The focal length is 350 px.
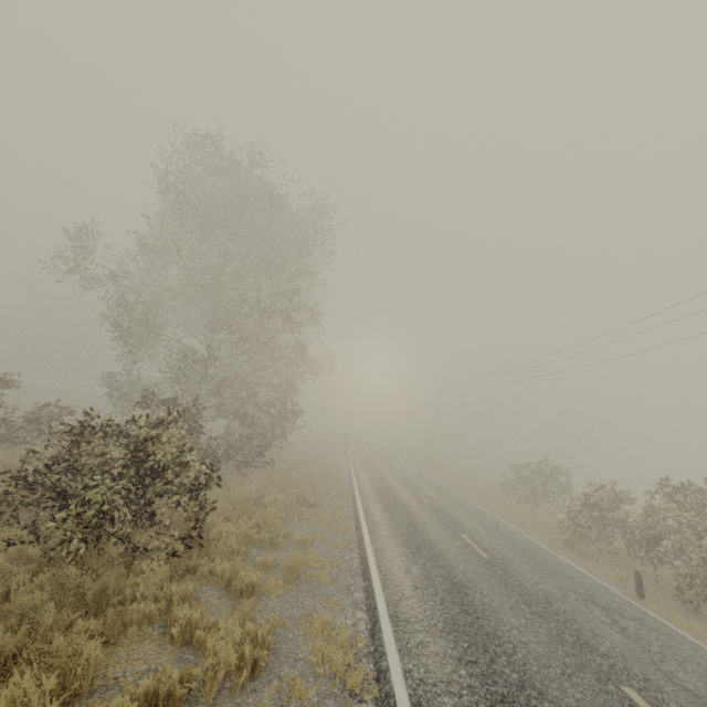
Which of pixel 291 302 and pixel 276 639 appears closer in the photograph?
pixel 276 639

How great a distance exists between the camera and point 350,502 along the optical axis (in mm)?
15766

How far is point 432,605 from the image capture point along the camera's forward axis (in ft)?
23.2

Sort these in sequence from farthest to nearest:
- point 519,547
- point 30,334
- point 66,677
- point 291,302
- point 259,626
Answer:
point 30,334
point 291,302
point 519,547
point 259,626
point 66,677

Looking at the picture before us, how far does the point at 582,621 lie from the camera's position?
7508mm

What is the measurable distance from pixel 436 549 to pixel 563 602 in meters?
3.32

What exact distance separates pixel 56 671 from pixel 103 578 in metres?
2.02

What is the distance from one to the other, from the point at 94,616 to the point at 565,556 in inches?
593

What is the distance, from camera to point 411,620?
6426 millimetres

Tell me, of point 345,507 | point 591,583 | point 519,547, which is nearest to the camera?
point 591,583

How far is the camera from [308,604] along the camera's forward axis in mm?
6664

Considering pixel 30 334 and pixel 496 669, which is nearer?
pixel 496 669

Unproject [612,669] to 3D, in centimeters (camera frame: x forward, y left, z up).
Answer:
(586, -430, -525)

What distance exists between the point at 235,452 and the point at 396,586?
12.3 metres

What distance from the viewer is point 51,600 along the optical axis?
533cm

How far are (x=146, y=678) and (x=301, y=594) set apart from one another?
343 centimetres

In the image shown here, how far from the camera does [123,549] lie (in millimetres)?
6703

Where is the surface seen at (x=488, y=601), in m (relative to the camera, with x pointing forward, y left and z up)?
(7.63, -2.92, -5.35)

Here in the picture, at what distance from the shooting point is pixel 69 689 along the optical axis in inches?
155

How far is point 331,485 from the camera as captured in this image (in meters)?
18.3

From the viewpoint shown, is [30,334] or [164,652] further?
[30,334]

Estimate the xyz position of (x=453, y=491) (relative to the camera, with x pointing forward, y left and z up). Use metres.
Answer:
(24.48, -6.92, -9.53)
